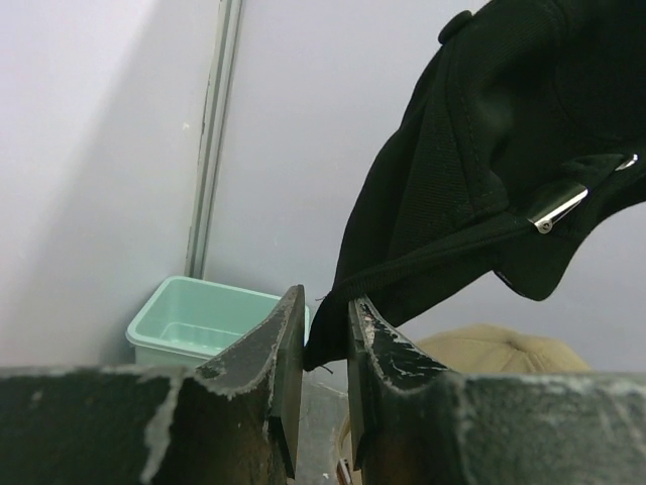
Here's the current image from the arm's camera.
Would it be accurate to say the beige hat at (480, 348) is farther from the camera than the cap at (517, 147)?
yes
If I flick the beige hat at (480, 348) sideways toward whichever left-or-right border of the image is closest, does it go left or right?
right
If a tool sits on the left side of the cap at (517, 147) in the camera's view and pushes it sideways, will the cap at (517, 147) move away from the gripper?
yes
